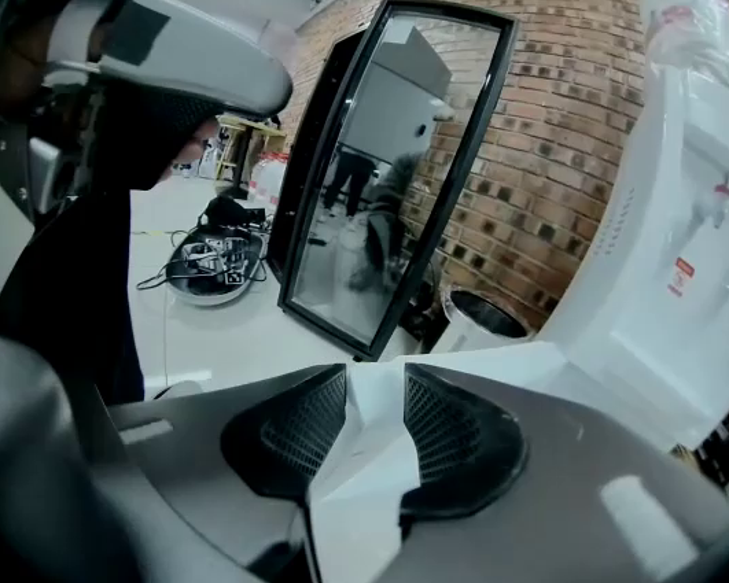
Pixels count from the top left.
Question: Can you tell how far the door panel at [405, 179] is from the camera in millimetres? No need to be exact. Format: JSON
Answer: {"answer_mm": 469}

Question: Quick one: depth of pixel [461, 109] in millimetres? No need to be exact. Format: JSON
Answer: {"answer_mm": 325}

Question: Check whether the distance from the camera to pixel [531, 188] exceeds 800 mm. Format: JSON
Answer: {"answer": false}

